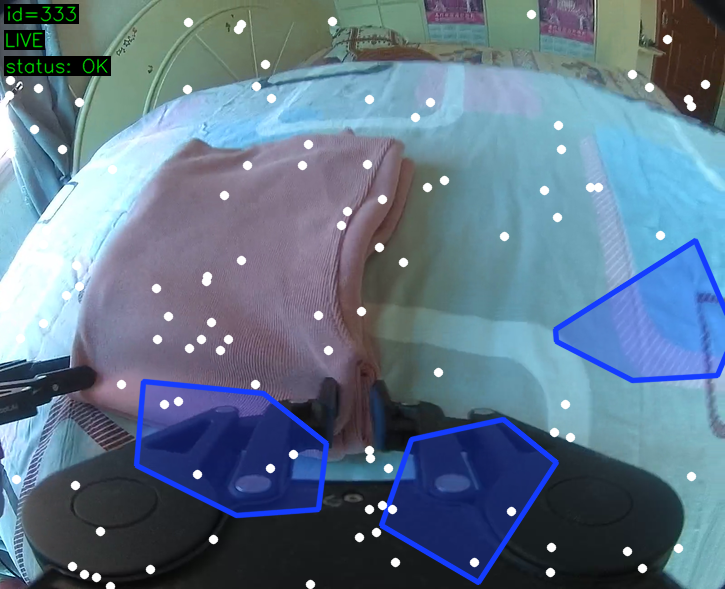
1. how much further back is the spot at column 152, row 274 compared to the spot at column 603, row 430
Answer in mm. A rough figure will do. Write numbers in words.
Eighty millimetres
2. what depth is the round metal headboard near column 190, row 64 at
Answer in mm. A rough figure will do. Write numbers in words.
Eight hundred fifty-four millimetres
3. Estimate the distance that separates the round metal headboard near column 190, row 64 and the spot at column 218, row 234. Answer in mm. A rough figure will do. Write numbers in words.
One thousand one hundred forty-three millimetres
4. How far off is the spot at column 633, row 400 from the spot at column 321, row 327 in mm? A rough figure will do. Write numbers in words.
One hundred seventy-five millimetres
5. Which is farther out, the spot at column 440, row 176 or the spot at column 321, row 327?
The spot at column 440, row 176
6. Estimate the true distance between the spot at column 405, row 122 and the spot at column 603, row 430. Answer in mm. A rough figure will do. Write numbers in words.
Three hundred twenty-two millimetres
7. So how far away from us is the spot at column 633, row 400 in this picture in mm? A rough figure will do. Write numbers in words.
One hundred thirty-one millimetres
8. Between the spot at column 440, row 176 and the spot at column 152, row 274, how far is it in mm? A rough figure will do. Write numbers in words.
Two hundred thirty-two millimetres
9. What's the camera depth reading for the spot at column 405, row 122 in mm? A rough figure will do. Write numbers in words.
Three hundred ten millimetres
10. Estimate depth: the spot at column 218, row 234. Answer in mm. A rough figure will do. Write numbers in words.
Two hundred twenty-one millimetres
